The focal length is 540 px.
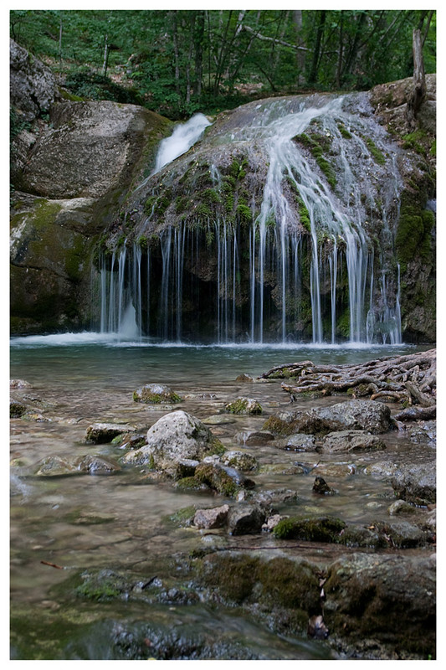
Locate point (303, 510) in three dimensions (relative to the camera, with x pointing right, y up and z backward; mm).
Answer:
(408, -890, -2750)

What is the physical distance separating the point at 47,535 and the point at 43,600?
53cm

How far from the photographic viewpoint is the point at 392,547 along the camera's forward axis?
7.63 ft

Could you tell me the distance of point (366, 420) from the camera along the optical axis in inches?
167

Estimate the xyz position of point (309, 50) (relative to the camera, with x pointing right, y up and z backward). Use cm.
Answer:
(339, 1117, -2128)

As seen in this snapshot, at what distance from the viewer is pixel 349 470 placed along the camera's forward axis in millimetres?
3354

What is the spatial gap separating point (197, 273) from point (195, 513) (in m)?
9.75

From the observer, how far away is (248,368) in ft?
26.5

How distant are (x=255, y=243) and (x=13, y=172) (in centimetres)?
791

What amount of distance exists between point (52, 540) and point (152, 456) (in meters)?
1.10

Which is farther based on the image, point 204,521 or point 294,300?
point 294,300

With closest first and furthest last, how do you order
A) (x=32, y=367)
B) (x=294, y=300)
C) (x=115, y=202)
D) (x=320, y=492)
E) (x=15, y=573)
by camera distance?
(x=15, y=573)
(x=320, y=492)
(x=32, y=367)
(x=294, y=300)
(x=115, y=202)

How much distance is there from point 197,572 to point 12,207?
47.7ft

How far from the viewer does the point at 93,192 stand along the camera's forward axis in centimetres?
1550

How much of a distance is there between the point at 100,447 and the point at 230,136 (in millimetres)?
12781

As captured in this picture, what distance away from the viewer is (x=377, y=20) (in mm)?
19484

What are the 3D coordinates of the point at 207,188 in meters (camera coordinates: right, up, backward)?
(-0.36, 3.32, -12.30)

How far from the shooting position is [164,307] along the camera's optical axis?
12758 millimetres

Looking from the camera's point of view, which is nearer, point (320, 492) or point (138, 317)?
point (320, 492)

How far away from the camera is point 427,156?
44.9 feet

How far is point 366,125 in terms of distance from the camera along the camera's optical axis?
14398 millimetres

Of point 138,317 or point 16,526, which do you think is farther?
point 138,317

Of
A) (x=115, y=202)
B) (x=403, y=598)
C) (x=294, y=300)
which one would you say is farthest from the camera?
(x=115, y=202)
